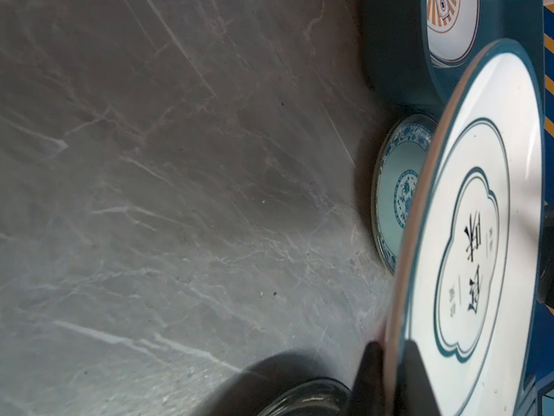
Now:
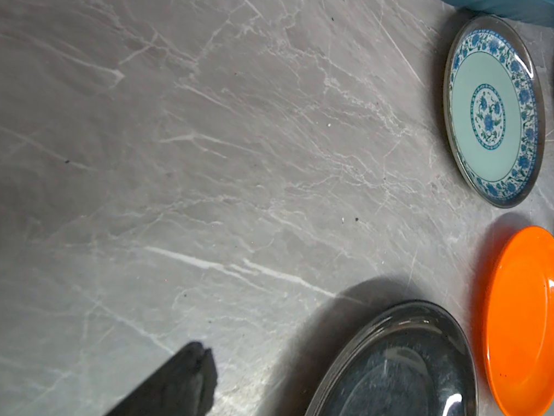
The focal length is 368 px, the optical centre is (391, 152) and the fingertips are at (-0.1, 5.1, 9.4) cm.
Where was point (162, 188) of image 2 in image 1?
[84, 259]
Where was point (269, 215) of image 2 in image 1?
[189, 288]
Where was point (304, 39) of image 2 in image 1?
[253, 120]
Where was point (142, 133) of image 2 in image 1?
[74, 204]
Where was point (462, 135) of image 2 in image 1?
[383, 215]
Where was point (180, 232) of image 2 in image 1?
[93, 305]
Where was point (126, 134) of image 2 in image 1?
[57, 204]
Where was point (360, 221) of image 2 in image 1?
[277, 296]
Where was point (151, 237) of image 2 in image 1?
[62, 310]
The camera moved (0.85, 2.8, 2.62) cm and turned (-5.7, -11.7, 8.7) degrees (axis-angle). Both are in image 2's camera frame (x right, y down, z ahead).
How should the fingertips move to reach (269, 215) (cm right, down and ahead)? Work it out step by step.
Same point in image 1: (189, 288)
Lens distortion: small, but non-square pixels can throw off triangulation
Estimated depth ≈ 18.6 cm
Right of the camera ≈ -6.2 cm
Down from the camera ≈ 3.0 cm
Offset = (right, down, depth) − fingertips = (-6.2, 3.0, 18.6) − (-0.1, 5.1, 9.4) = (-6.1, -2.1, 9.2) cm
Between the fingers? no
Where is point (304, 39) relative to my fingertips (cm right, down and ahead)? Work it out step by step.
Same point in image 1: (253, 120)
Lens distortion: small, but non-square pixels can throw off triangulation
Estimated depth ≈ 20.7 cm
Right of the camera ≈ -4.9 cm
Down from the camera ≈ -5.9 cm
Offset = (right, down, depth) − fingertips = (-4.9, -5.9, 20.7) − (-0.1, 5.1, 9.4) = (-4.8, -11.0, 11.3) cm
Between the fingers? no
